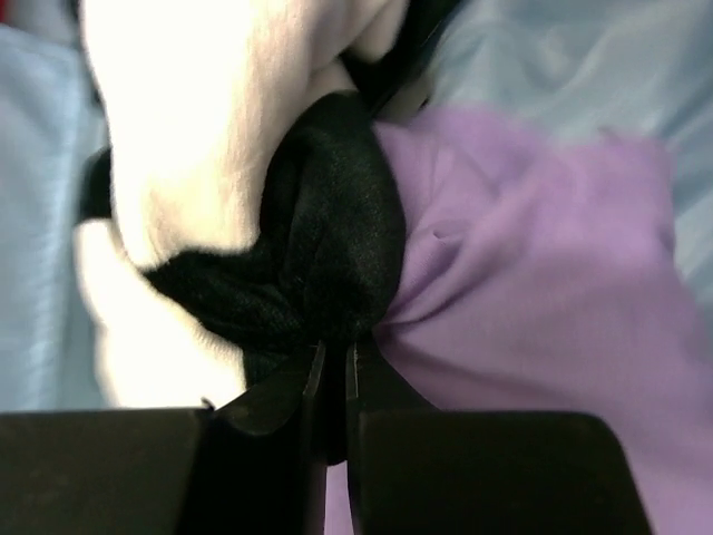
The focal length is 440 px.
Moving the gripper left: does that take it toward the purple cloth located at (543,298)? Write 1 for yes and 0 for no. 0
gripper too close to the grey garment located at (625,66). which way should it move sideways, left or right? Left
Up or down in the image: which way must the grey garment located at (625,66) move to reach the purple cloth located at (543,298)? Down
